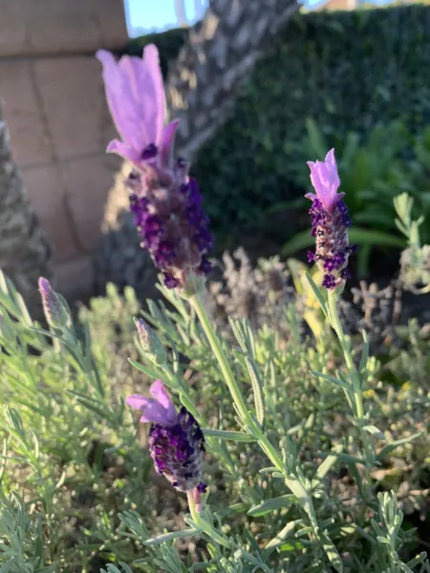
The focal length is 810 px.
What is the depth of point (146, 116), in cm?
21.8
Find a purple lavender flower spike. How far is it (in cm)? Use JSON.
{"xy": [156, 171], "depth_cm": 22.9}
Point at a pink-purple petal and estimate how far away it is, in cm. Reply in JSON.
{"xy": [157, 86], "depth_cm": 21.4}
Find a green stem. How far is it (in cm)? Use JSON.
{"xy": [353, 376], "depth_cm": 29.5}
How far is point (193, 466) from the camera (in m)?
0.257
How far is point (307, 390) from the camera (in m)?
0.406
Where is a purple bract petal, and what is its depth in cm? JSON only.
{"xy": [135, 98], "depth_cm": 21.4}
